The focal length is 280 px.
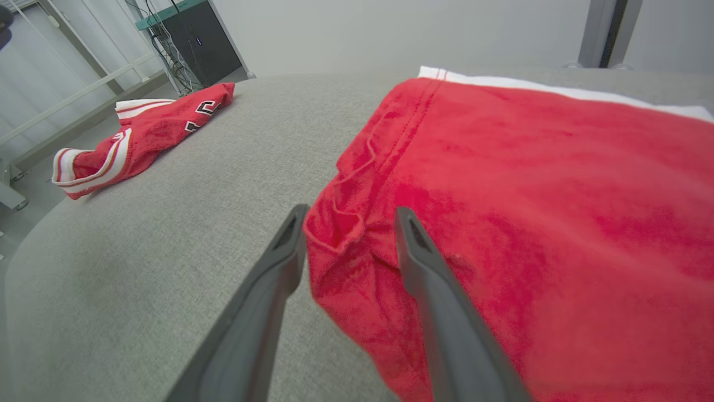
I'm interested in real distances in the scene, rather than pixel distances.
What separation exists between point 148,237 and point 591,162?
0.30 meters

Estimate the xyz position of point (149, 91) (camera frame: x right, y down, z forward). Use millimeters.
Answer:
(-1835, -941, 2347)

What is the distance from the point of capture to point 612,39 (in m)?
0.40

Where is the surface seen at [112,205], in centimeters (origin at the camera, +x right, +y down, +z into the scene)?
(-26.8, 0.9, 29.0)

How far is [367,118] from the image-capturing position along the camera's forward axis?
0.838 feet

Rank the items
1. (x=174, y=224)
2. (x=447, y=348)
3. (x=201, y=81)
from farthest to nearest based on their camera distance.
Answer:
(x=201, y=81) > (x=174, y=224) > (x=447, y=348)

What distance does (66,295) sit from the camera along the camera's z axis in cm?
21.5

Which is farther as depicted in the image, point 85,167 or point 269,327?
point 85,167

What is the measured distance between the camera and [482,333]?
0.06 m

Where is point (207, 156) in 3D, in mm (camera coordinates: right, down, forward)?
(-162, -44, 294)

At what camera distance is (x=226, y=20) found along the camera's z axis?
860mm

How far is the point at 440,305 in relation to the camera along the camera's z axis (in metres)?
0.07

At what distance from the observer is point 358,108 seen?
27.8 cm

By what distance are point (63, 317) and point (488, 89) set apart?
346 mm

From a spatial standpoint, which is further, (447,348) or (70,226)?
(70,226)

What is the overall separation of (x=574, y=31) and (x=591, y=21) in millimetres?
25

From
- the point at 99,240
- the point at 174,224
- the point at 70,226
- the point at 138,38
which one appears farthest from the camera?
the point at 138,38

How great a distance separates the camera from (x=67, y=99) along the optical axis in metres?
2.02

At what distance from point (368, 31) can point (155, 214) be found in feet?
1.93

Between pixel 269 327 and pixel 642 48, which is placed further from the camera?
pixel 642 48

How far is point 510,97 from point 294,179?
6.14 inches

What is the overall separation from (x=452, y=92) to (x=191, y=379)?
0.538ft

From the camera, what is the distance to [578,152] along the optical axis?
11.3 cm
